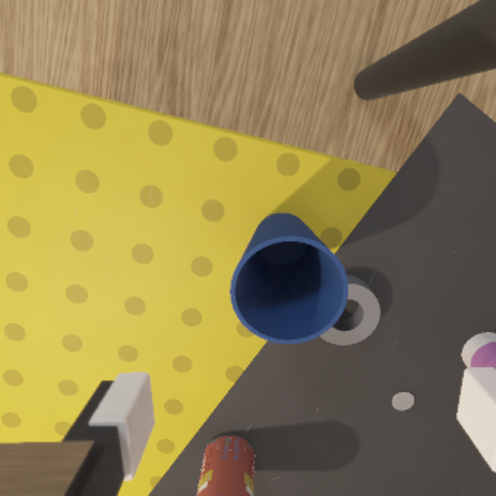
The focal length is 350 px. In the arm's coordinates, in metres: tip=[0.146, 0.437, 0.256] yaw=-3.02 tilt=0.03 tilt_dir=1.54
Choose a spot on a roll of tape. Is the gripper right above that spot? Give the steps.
Roll of tape: at (359, 319)
Spot straight below the gripper: (281, 227)
Error right in the image ~ 0.070 m
Error up in the image ~ -0.084 m
Image right, in the arm's axes = (cos(yaw), sin(yaw)) = (cos(-3.02), sin(-3.02)) = (-0.993, -0.121)
Image up, in the arm's axes = (-sin(yaw), cos(yaw)) = (0.121, -0.993)
Move = error right * image right + error up * image up = 0.070 * (-0.993, -0.121) + (-0.084) * (0.121, -0.993) = (-0.080, 0.075) m
Target = tip + move = (0.146, 0.437) + (-0.080, 0.075) = (0.066, 0.512) m
Length of the move = sqrt((-0.080)**2 + 0.075**2) = 0.110 m
Lined up (within 0.02 m)? 0.110 >= 0.02, so no
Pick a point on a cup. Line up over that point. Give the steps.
Cup: at (287, 283)
Spot straight below the gripper: (281, 227)
Error right in the image ~ 0.003 m
Error up in the image ~ -0.039 m
Image right, in the arm's axes = (cos(yaw), sin(yaw)) = (cos(-3.02), sin(-3.02)) = (-0.993, -0.121)
Image up, in the arm's axes = (-sin(yaw), cos(yaw)) = (0.121, -0.993)
Move = error right * image right + error up * image up = 0.003 * (-0.993, -0.121) + (-0.039) * (0.121, -0.993) = (-0.008, 0.038) m
Target = tip + move = (0.146, 0.437) + (-0.008, 0.038) = (0.138, 0.475) m
Length of the move = sqrt((-0.008)**2 + 0.038**2) = 0.039 m
Already lined up (within 0.02 m)? 0.039 >= 0.02, so no
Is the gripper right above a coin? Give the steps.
Coin: at (403, 400)
Spot straight below the gripper: (281, 227)
Error right in the image ~ 0.125 m
Error up in the image ~ -0.184 m
Image right, in the arm's axes = (cos(yaw), sin(yaw)) = (cos(-3.02), sin(-3.02)) = (-0.993, -0.121)
Image up, in the arm's axes = (-sin(yaw), cos(yaw)) = (0.121, -0.993)
Move = error right * image right + error up * image up = 0.125 * (-0.993, -0.121) + (-0.184) * (0.121, -0.993) = (-0.146, 0.168) m
Target = tip + move = (0.146, 0.437) + (-0.146, 0.168) = (0.000, 0.605) m
Length of the move = sqrt((-0.146)**2 + 0.168**2) = 0.223 m
Lined up (within 0.02 m)? 0.223 >= 0.02, so no
